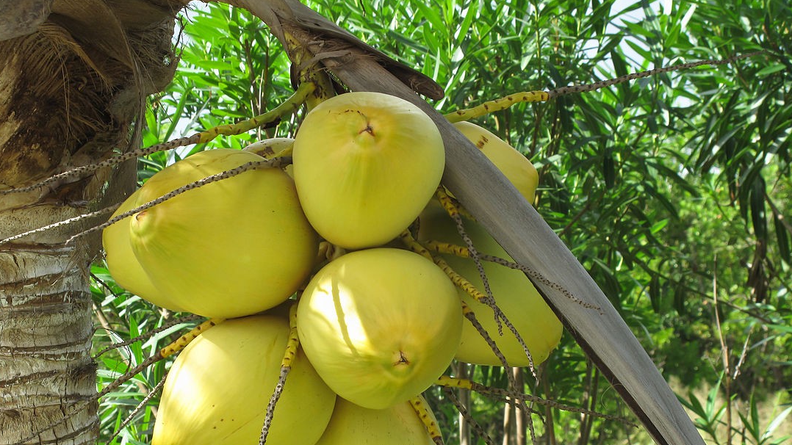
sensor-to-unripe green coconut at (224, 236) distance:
4.6 ft
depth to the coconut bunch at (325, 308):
4.5 ft
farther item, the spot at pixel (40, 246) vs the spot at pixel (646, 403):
The spot at pixel (40, 246)
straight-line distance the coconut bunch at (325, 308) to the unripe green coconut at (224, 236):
0.5 ft
